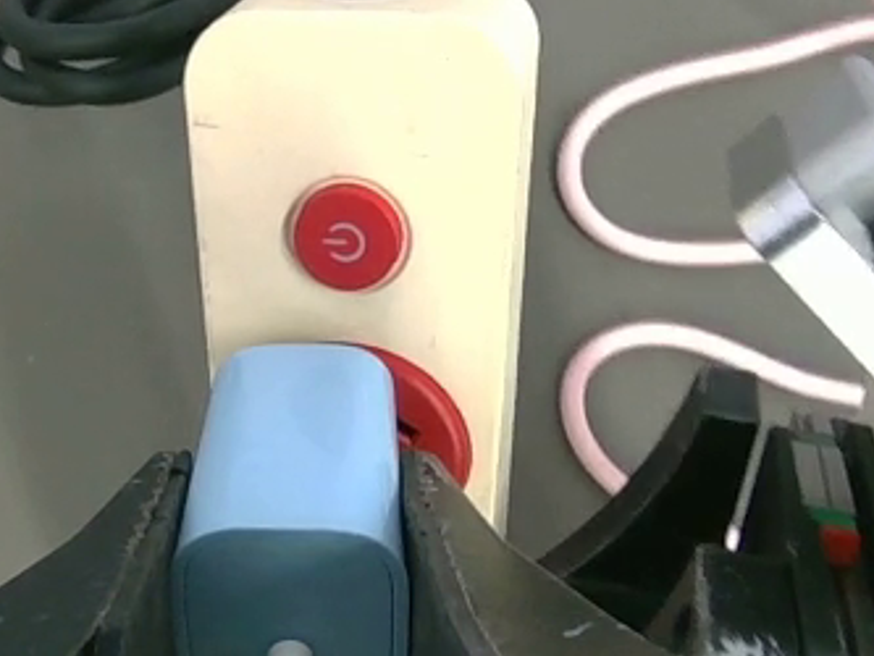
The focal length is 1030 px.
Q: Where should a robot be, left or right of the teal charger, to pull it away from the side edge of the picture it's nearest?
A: right
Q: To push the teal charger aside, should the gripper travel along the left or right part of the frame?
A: left
